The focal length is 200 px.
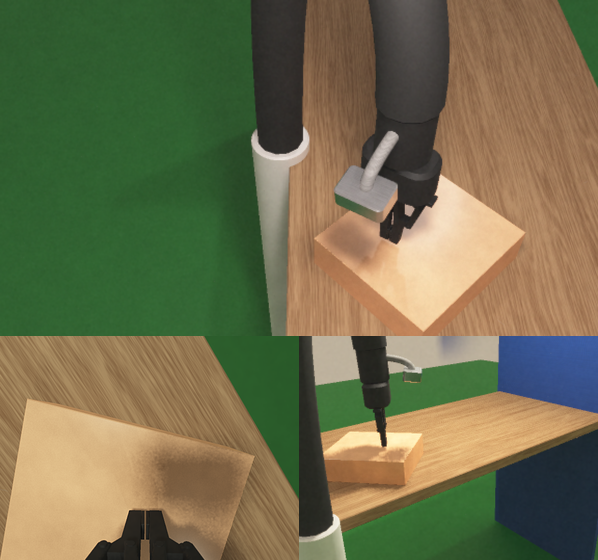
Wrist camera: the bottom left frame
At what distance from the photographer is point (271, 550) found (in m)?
0.233

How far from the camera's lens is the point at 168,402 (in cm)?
20.9

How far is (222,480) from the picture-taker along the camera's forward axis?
0.163 metres

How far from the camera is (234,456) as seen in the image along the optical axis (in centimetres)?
16.0

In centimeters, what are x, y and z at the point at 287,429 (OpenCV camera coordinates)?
(59.1, -8.1, 89.4)

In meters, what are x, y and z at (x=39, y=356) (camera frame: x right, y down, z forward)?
(-0.111, -0.093, 0.202)

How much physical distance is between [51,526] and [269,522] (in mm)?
221

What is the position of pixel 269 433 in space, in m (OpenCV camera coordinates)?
(0.515, -0.062, 0.897)

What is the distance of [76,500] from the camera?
0.539 ft

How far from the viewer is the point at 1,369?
0.668 ft

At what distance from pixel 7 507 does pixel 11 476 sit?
3.7 centimetres

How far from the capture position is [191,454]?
159 millimetres

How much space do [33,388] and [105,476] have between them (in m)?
0.128

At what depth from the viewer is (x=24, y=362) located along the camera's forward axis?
0.203 m

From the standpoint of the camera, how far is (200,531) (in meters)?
0.169
